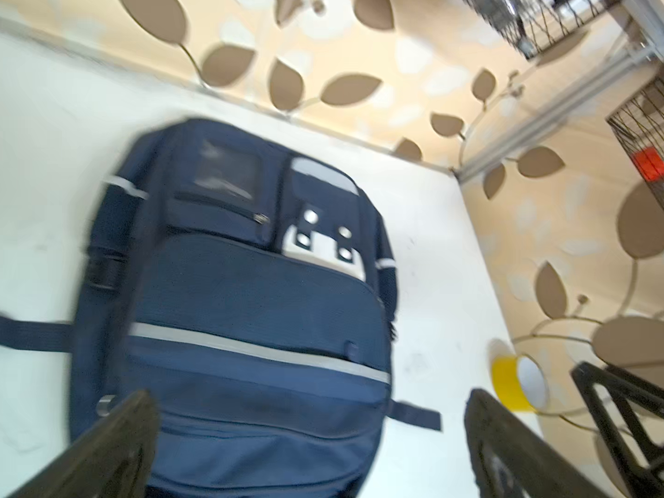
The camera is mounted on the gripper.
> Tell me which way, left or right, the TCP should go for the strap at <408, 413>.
right
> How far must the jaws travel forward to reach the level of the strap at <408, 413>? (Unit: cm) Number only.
22.7
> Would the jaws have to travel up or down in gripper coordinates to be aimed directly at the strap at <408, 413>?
down
